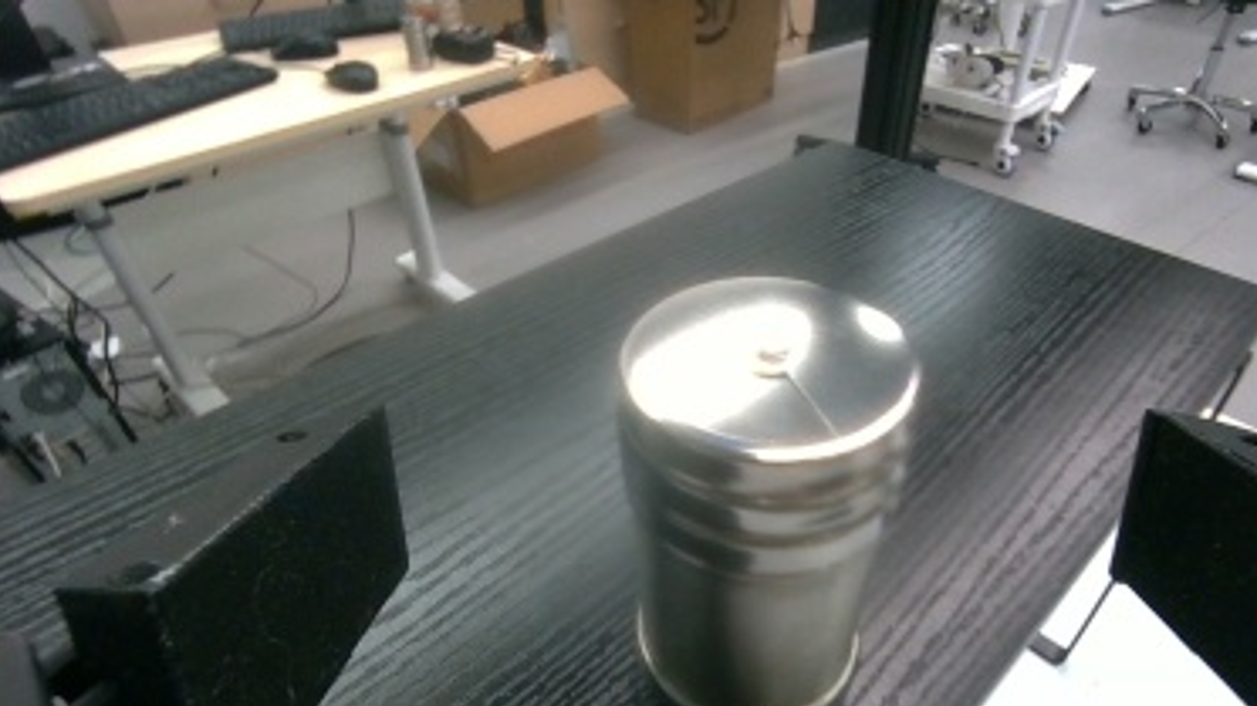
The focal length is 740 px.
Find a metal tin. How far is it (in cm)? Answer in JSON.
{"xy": [768, 369], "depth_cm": 9.8}
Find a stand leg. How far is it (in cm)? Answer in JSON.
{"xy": [420, 261], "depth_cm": 174.0}
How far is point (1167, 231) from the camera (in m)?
2.080
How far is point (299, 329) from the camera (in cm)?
176.8
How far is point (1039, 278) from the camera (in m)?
0.263
